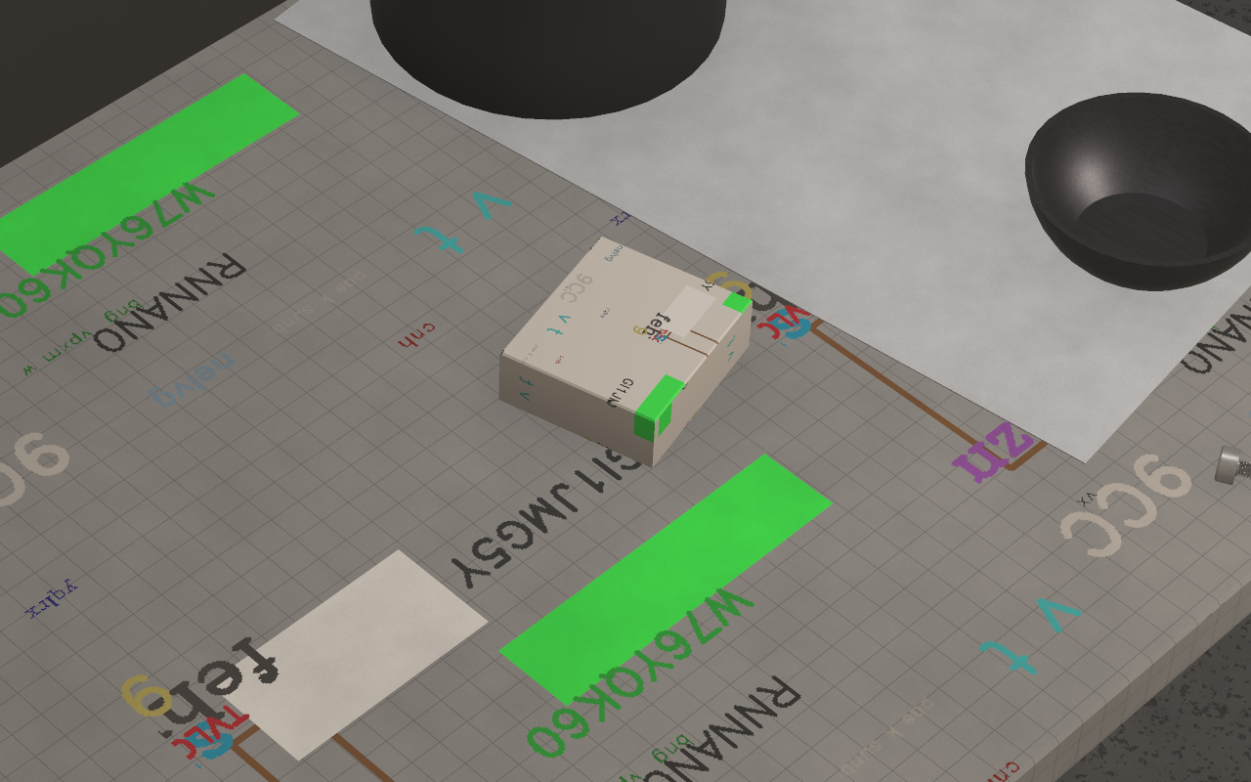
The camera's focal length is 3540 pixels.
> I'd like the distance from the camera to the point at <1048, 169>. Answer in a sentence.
From where the picture was taken, the point at <1048, 169> is about 1.54 m away.
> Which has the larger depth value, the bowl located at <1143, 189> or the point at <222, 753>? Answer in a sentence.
Ranking the bowl located at <1143, 189> and the point at <222, 753> by depth, the farther comes out as the bowl located at <1143, 189>.
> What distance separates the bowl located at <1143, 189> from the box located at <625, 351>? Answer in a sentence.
The distance separating the bowl located at <1143, 189> and the box located at <625, 351> is roughly 0.26 m.
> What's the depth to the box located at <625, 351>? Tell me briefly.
The box located at <625, 351> sits 1.45 m from the camera.
